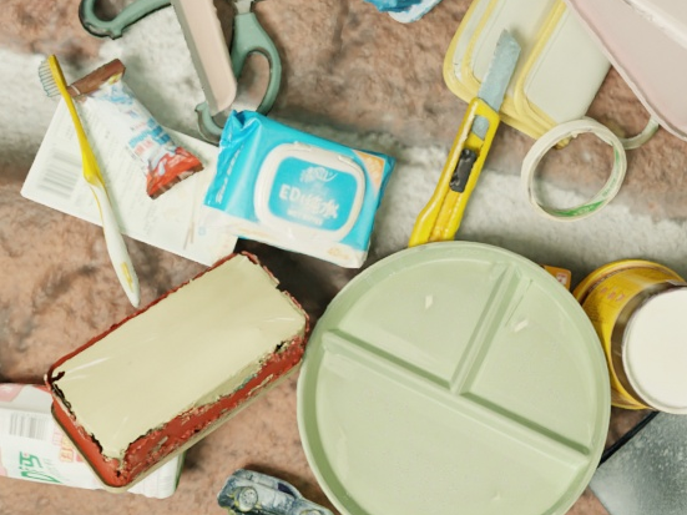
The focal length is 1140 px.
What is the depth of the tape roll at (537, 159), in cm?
89.5
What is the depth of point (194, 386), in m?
0.75
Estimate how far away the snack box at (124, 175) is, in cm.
84.7
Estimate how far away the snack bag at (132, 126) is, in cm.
82.2
